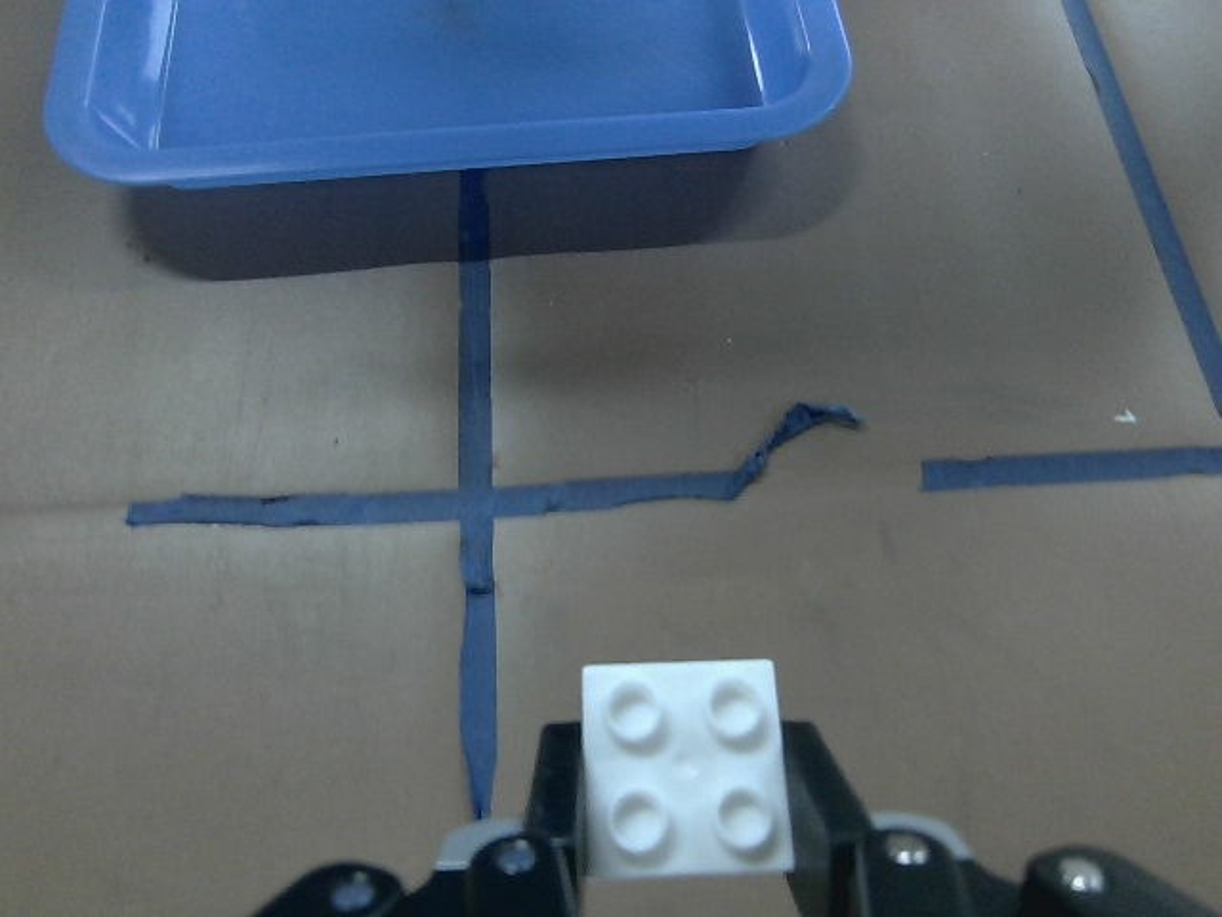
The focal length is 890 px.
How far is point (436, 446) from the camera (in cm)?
27.1
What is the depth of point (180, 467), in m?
0.267
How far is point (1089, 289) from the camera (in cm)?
29.6
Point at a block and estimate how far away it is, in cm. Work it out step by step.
Location: (680, 736)
Endpoints: (681, 663), (691, 873)
Size in the image = √((691 − 681)² + (873 − 663)²) = 210 px
Physical size ≈ 3.2 cm
Depth = focal length × physical size ÷ size in the image = 890 × 3.2 ÷ 210 = 13.6 cm
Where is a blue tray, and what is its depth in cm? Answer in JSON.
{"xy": [172, 90], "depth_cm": 32.6}
